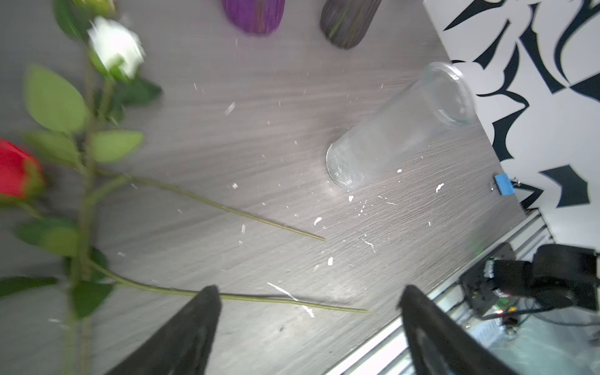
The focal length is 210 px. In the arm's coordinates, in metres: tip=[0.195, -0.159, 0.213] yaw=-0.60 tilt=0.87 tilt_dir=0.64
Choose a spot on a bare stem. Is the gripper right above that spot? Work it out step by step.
Bare stem: at (252, 298)
Where the gripper would land: (248, 273)
Error right in the image: about 0.006 m
Error up in the image: about -0.027 m
Image right, in the arm's axes = (cos(yaw), sin(yaw)) = (cos(-0.60), sin(-0.60)) = (0.825, -0.565)
Image up, in the arm's axes = (-sin(yaw), cos(yaw)) = (0.565, 0.825)
Move = error right * image right + error up * image up = 0.006 * (0.825, -0.565) + (-0.027) * (0.565, 0.825) = (-0.010, -0.026) m
New position = tip + move = (0.195, -0.159) + (-0.010, -0.026) = (0.185, -0.185) m
Length of the move = sqrt((-0.010)^2 + (-0.026)^2) = 0.028 m
Lined up (within 0.02 m)? 0.028 >= 0.02, so no
